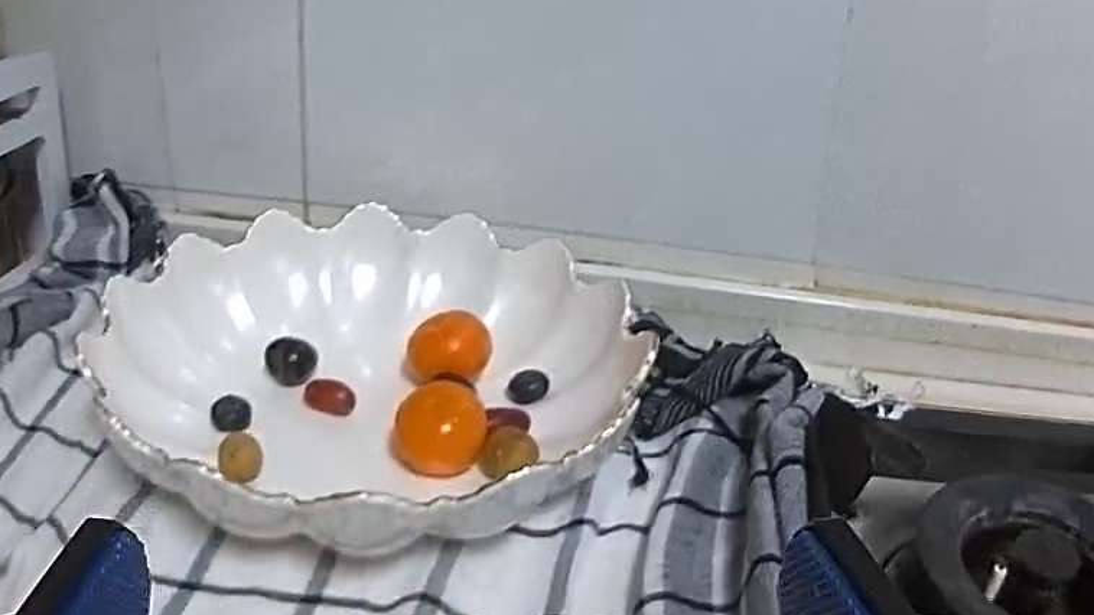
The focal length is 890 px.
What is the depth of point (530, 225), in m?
0.57
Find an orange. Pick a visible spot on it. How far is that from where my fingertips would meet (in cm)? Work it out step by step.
Where the fingertips would meet: at (470, 517), depth ≈ 12.9 cm
Orange: at (438, 423), depth ≈ 41.2 cm
Ahead = object depth − fingertip depth = 41.2 − 12.9 = 28.3 cm
Right of the fingertips ≈ -1.3 cm
Down from the fingertips ≈ 3.4 cm
Distance = √(ahead² + right² + down²) = √(28.3² + (-1.3)² + 3.4²) = 28.5 cm
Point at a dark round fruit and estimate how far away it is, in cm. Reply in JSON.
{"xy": [293, 358], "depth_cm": 48.0}
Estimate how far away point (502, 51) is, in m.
0.53
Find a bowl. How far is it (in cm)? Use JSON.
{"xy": [181, 338], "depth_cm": 47.6}
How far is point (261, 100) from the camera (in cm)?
58.0
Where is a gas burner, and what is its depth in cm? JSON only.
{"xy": [1055, 592], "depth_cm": 28.3}
